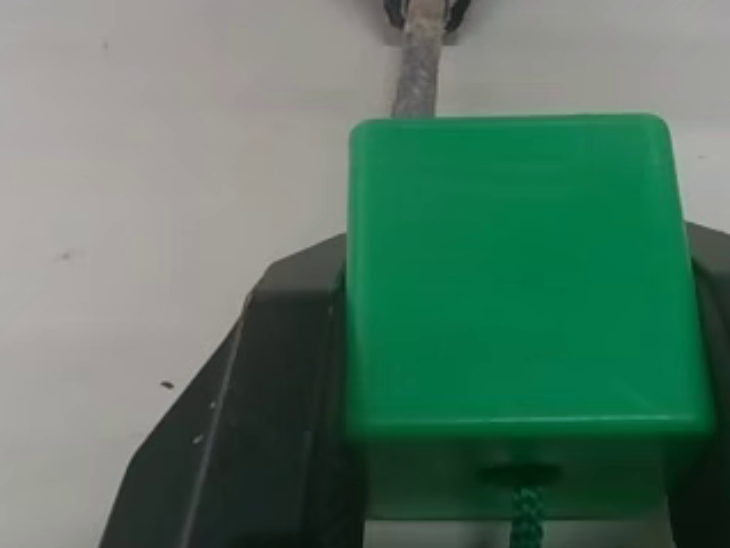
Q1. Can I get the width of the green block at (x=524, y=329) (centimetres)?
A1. 3 centimetres.

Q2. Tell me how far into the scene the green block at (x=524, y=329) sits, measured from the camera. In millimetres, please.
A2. 71 millimetres.

